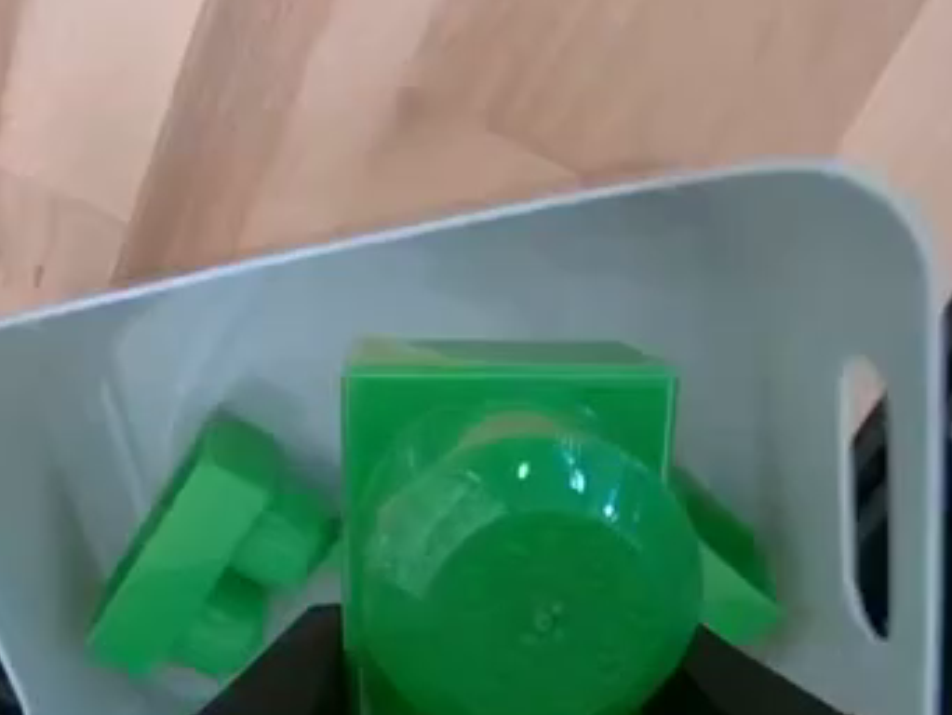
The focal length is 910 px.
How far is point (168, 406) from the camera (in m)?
0.239
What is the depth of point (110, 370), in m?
0.236
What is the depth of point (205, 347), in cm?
23.3
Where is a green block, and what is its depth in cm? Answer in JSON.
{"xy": [233, 543], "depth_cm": 21.7}
